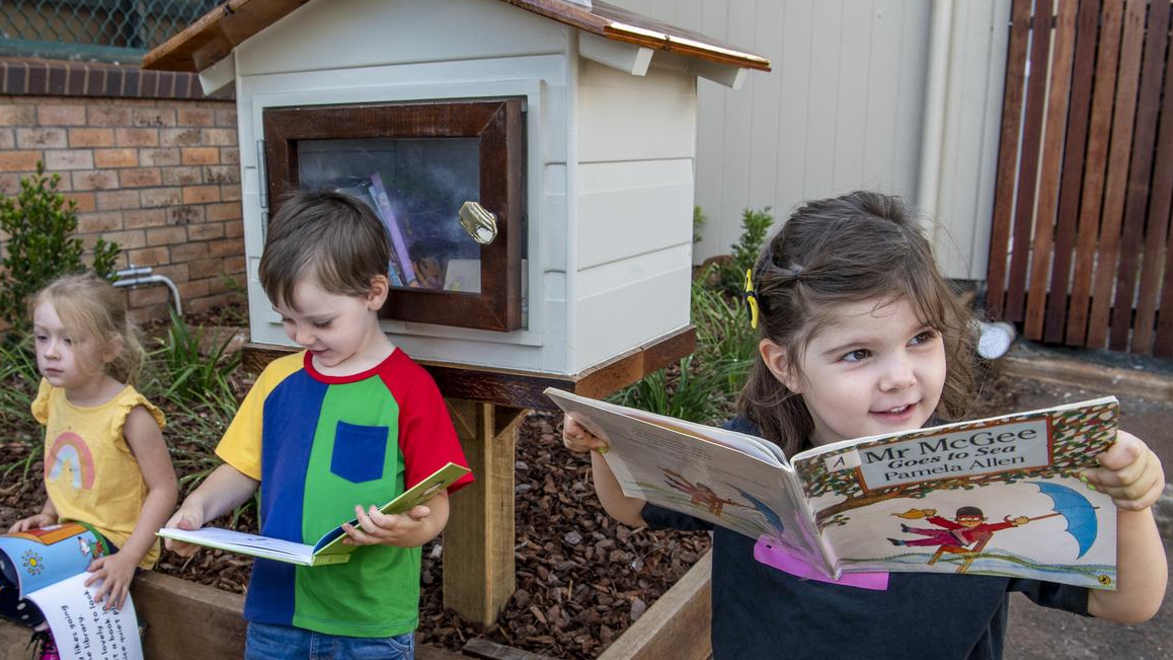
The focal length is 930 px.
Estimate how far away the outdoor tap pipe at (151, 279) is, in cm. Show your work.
Opposite edges: (115, 273), (182, 304)
True size ~ 36.5 cm
Size in the image = sqrt((182 - 115)**2 + (304 - 273)**2) = 74 px
Distance from the camera = focal length * true size / size in the image = 930 * 36.5 / 74 = 458.7 cm
